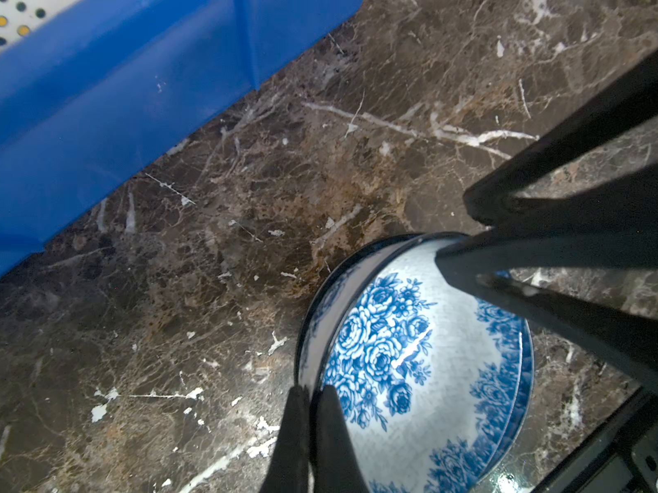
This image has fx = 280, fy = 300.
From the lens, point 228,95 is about 6.3 inches away.
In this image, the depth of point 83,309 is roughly 6.2 inches.
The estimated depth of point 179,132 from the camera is 6.3 inches.
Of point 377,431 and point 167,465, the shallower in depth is point 377,431.
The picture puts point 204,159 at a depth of 6.8 inches.
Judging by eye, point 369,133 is 7.5 inches from the camera.
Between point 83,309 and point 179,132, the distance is 4.5 inches.
